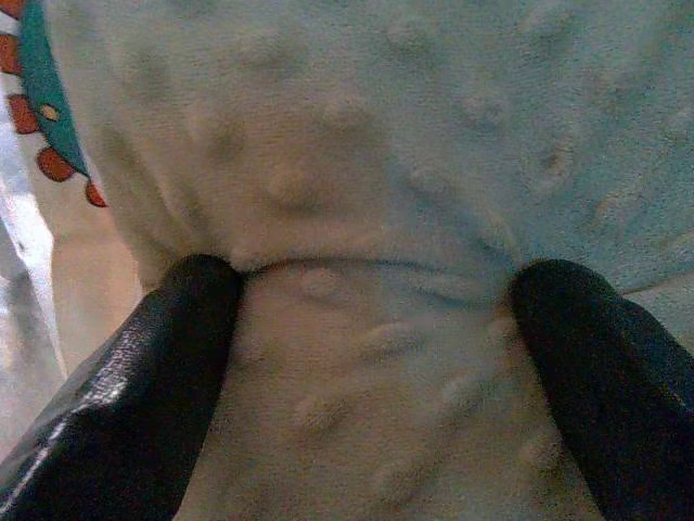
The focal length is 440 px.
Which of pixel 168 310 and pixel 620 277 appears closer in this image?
pixel 168 310

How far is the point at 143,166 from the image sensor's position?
83 mm

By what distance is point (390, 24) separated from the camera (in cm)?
7.3

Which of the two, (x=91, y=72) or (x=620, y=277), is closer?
(x=91, y=72)

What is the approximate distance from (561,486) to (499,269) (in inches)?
1.67

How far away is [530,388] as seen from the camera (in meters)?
0.088

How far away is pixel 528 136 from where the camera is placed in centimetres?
8.5

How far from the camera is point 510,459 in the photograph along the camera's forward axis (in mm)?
84

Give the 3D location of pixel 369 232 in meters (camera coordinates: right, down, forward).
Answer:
(0.003, -0.006, 0.084)

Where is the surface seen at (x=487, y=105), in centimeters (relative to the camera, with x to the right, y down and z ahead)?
(2.5, -2.9, 8.0)

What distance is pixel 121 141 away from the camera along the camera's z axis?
0.268 ft

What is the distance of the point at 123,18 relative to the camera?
0.074m

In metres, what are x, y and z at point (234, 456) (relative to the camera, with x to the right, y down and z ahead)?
(-0.023, 0.038, 0.086)

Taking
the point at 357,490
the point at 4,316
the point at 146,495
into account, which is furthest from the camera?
the point at 4,316

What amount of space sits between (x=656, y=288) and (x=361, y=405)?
0.072 metres

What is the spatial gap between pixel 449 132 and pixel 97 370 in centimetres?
6.8

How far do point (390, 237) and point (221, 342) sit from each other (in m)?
0.039

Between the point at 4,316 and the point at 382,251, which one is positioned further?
the point at 4,316

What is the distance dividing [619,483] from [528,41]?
0.243 ft

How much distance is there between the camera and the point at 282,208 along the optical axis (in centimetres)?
8.3

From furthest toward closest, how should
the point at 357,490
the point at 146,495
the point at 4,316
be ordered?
the point at 4,316, the point at 357,490, the point at 146,495

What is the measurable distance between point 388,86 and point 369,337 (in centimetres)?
4.6

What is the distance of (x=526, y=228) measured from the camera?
91mm
